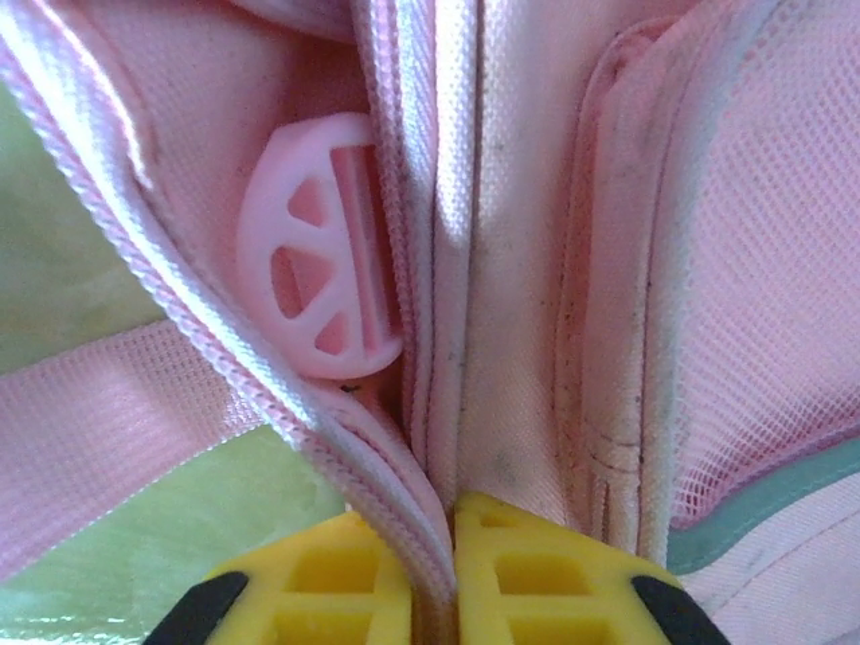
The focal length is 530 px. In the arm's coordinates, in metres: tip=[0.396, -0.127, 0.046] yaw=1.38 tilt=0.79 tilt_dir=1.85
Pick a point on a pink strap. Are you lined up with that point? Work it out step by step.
Pink strap: pixel (100, 419)
Where the gripper would land if lowered straight down: (436, 487)
Gap right in the picture ≈ -0.047 m
Gap up in the picture ≈ 0.014 m
Picture right, in the arm's axes = (cos(yaw), sin(yaw)) = (cos(1.38), sin(1.38)) = (0.190, 0.982)
Picture up, in the arm's axes = (-sin(yaw), cos(yaw)) = (-0.982, 0.190)
Move = gap right · picture right + gap up · picture up = -0.047 · (0.190, 0.982) + 0.014 · (-0.982, 0.190) = (-0.023, -0.043) m
Goal = tip + move = (0.396, -0.127) + (-0.023, -0.043) = (0.373, -0.170) m
Length of the move = √((-0.023)² + (-0.043)²) = 0.049 m
Lined up (within 0.02 m)? 0.049 ≥ 0.02, so no
